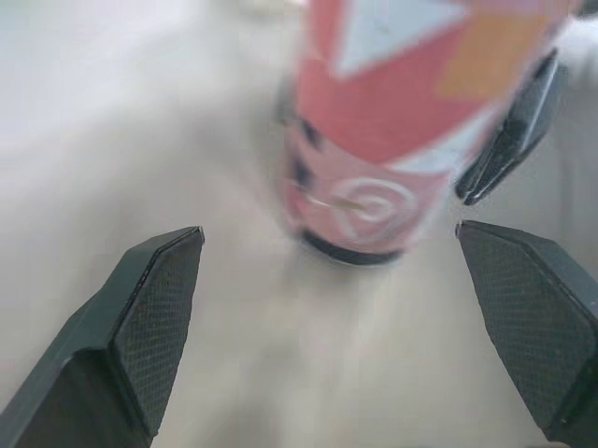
**Question:** Q: distance between pixel x=263, y=421 and pixel x=378, y=202? Answer in m. Leave out the unit.
**Answer:** 0.078

**Question:** Depth-wise, which is further back, pixel x=279, y=386 or pixel x=554, y=328?
**Answer:** pixel x=279, y=386

**Question:** Where along the depth axis is pixel x=370, y=63, counting from the camera? Answer in m. Leave out the unit.
**Answer:** 0.082

**Question:** distance camera pixel x=263, y=421
Answer in m. Leave out the unit.
**Answer:** 0.114

**Question:** Pixel x=380, y=128 — depth? Answer in m. Leave out the unit.
**Answer:** 0.092

